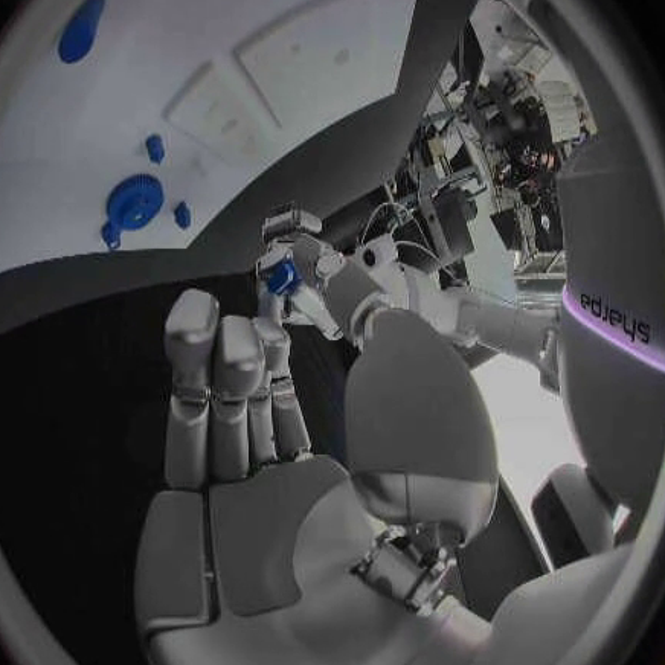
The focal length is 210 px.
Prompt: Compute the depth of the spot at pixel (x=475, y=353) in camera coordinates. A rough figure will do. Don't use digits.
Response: two hundred forty-six centimetres

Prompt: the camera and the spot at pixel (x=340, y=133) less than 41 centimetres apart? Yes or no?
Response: yes

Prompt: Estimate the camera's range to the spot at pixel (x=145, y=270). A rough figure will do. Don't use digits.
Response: twenty-six centimetres

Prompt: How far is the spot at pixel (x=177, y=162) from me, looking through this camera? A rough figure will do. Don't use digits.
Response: fourteen centimetres

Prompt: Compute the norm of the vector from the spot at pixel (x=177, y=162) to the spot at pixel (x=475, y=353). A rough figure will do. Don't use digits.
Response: three hundred sixteen centimetres

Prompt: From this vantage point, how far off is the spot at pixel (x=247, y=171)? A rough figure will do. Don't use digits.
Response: twenty-three centimetres

